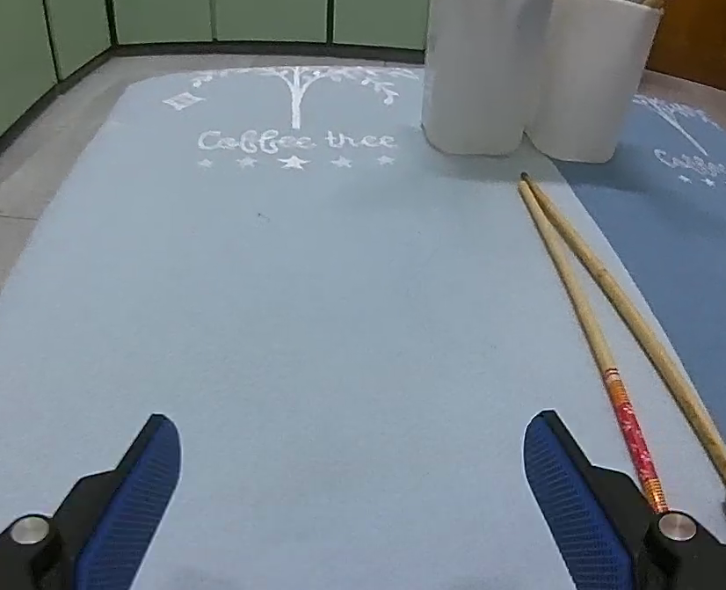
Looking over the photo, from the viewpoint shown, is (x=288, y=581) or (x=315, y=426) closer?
(x=288, y=581)

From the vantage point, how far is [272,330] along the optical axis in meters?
0.22

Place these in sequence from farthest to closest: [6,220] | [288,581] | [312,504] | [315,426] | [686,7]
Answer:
[686,7] > [6,220] > [315,426] > [312,504] > [288,581]

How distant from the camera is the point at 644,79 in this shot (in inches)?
82.31

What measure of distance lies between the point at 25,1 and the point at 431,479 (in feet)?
6.09

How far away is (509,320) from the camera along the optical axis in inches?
9.27

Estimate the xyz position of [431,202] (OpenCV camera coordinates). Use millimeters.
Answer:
(39, -52, 299)

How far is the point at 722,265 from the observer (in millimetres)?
276

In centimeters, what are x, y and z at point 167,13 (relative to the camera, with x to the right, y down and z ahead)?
(-77.9, -111.8, 184.0)

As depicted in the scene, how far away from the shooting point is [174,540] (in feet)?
0.51

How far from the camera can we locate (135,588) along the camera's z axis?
139mm

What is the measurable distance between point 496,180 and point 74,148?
1.43m

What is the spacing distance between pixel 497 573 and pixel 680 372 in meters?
0.13

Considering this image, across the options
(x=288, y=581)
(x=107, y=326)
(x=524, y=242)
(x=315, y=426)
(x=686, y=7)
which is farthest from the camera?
(x=686, y=7)

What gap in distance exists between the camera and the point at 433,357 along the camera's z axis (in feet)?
0.71

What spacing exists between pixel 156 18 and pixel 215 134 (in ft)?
6.40

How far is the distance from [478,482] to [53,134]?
1695 millimetres

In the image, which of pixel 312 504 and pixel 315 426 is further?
pixel 315 426

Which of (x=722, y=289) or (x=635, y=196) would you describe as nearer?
(x=722, y=289)

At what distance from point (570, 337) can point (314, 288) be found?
11.8 centimetres

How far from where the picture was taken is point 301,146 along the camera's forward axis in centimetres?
33.8

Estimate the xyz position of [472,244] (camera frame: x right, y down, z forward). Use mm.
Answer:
(56, -26, 273)

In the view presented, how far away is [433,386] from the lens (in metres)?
0.21
